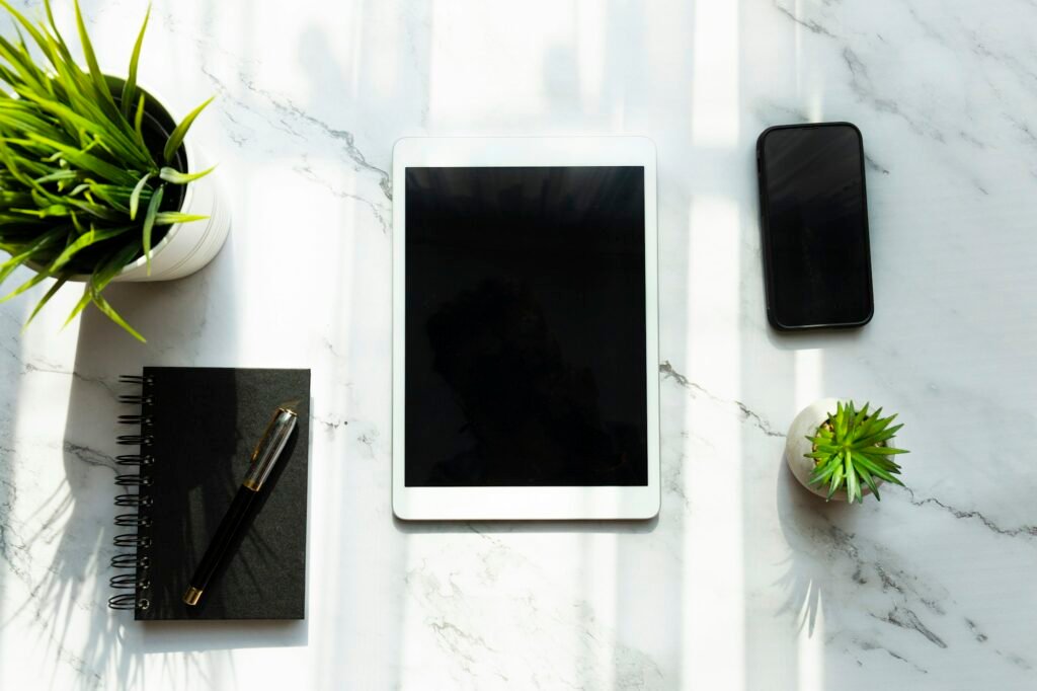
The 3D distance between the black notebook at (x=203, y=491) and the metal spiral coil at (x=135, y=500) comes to 4.4 centimeters.
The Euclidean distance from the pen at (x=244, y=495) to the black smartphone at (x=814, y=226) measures 40.9 centimeters.
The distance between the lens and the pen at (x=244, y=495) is 68.0 centimeters.
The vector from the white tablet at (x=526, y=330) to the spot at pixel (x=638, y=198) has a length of 11.5 centimeters.
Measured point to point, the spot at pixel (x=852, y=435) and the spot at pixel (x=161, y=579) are 44.6 centimeters apart.
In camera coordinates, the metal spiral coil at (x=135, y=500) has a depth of 68.5 centimeters.
